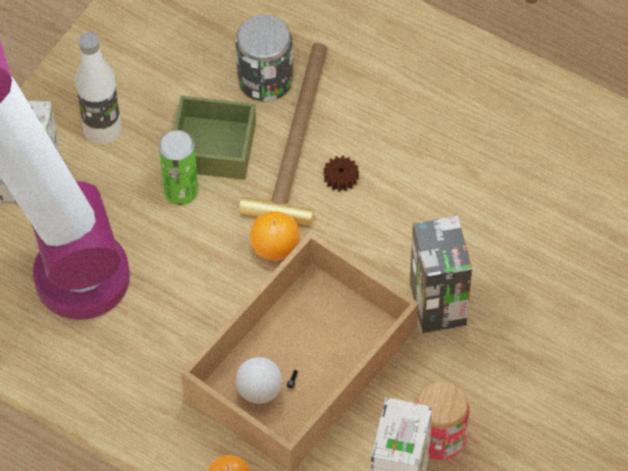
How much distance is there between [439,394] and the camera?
124.18 inches

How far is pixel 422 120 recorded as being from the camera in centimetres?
353.3

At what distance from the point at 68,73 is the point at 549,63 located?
0.767 meters

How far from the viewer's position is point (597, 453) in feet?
10.588

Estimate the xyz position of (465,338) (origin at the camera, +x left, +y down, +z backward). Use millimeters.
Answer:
(-224, 151, -3328)

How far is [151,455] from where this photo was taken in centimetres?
323.2

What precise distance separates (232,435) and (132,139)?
0.540m

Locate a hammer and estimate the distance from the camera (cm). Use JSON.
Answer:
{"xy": [292, 148], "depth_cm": 347.7}

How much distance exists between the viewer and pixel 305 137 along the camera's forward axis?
11.541ft

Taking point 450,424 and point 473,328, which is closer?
point 450,424

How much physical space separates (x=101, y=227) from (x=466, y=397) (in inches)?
22.78

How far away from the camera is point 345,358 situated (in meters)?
3.309

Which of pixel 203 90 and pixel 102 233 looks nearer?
pixel 102 233

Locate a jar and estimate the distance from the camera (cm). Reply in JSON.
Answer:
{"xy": [446, 419], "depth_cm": 313.4}

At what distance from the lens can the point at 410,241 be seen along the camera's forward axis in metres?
3.416

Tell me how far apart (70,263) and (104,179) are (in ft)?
0.938

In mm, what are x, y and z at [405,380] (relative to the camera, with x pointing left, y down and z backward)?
(-134, 211, -3292)

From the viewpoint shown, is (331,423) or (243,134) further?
(243,134)

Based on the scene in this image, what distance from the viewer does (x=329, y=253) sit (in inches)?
131.15
